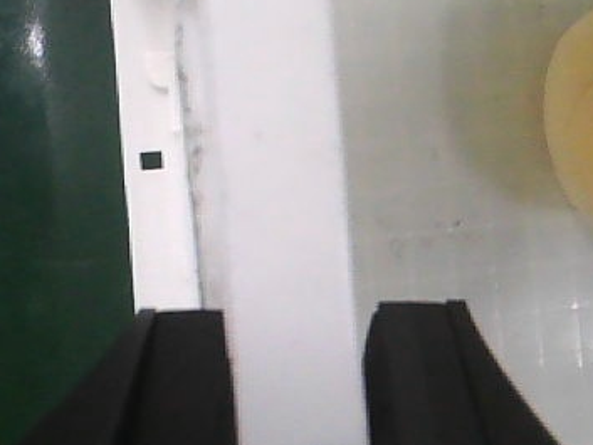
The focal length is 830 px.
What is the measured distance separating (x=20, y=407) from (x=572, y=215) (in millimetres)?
232

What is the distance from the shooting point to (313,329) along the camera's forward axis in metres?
0.09

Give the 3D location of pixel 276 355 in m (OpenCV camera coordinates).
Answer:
(-0.002, 0.014, 0.087)

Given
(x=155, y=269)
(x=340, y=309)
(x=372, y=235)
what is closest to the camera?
(x=340, y=309)

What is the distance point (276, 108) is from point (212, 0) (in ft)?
0.04

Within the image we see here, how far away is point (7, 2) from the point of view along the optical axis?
330mm

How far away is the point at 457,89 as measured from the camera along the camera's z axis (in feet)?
1.08

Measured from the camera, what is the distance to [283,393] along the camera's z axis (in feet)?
0.28

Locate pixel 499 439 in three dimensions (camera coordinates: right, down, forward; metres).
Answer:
(0.019, 0.021, 0.081)

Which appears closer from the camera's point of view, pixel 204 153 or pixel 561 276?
pixel 204 153

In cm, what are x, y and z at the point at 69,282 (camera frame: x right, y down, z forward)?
(-9.0, 2.4, 33.3)

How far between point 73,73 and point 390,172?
134mm

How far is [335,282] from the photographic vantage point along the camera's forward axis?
0.286 ft

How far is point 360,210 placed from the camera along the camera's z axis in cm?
32.2

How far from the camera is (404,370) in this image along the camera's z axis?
0.293 feet

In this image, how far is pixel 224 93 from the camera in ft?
0.28

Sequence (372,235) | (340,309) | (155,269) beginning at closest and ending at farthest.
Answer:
(340,309) → (155,269) → (372,235)

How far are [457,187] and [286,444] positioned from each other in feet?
0.84

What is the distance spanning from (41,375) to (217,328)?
10.01 inches

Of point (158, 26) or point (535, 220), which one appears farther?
point (535, 220)

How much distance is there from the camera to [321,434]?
0.283 ft

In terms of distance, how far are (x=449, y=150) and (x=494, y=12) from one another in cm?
6.0
